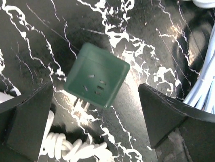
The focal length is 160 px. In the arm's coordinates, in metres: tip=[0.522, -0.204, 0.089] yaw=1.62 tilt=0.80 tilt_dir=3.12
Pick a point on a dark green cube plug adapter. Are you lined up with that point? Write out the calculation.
Dark green cube plug adapter: at (97, 74)
Spot straight below the gripper: (95, 83)
Offset right in the image ≈ 0.001 m
Offset up in the image ≈ 0.009 m
Image right, in the arm's axes = (cos(yaw), sin(yaw)) = (cos(1.62), sin(1.62)) = (-0.049, 0.999)
Image up, in the arm's axes = (-sin(yaw), cos(yaw)) = (-0.999, -0.049)
Move = offset right × image right + offset up × image up = 0.001 × (-0.049, 0.999) + 0.009 × (-0.999, -0.049) = (-0.009, 0.001) m
Target = tip + move = (0.522, -0.204) + (-0.009, 0.001) = (0.513, -0.203) m
Distance to move = √((-0.009)² + 0.001²) = 0.009 m
Lined up (within 0.02 m)? 0.009 < 0.02, so yes
